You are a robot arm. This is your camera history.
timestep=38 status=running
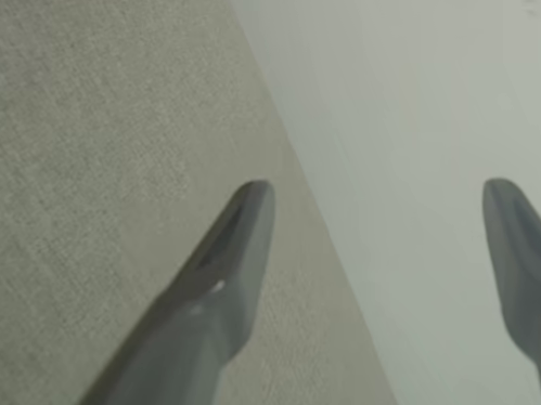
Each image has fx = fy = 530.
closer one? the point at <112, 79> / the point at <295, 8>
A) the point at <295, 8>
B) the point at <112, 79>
B
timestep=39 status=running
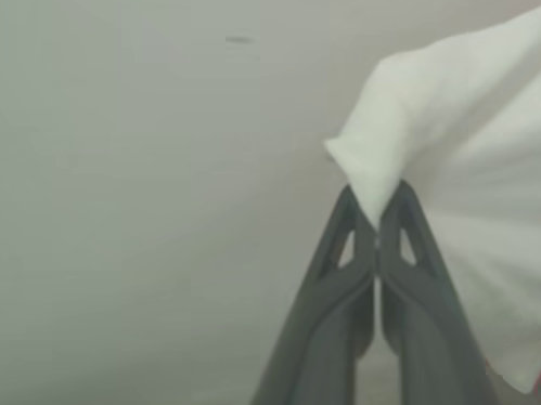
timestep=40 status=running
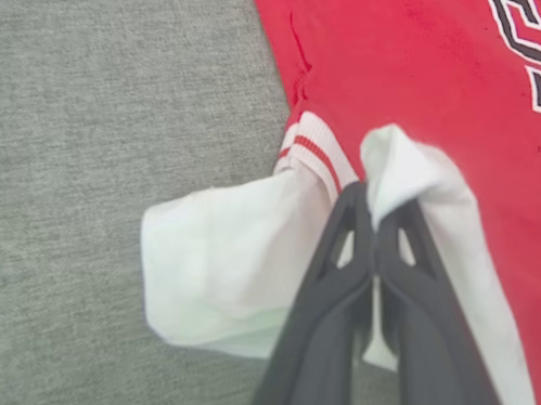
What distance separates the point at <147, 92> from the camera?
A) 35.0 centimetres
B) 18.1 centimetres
B
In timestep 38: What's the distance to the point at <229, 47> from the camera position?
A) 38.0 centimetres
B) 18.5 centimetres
A
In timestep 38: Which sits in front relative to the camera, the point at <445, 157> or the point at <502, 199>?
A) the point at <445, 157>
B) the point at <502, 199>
B
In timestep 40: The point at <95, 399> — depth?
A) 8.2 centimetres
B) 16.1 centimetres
B
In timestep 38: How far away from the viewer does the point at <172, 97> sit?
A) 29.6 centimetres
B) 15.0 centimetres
A
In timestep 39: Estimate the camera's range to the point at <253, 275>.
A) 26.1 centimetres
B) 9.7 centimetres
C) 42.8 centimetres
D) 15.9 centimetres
C
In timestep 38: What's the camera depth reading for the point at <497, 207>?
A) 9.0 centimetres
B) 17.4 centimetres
A
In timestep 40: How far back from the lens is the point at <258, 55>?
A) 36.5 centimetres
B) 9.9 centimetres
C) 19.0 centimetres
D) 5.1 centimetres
C
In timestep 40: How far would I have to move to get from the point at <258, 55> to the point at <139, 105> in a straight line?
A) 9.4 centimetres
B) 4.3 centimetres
B
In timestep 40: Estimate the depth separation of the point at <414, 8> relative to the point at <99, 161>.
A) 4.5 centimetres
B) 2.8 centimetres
B
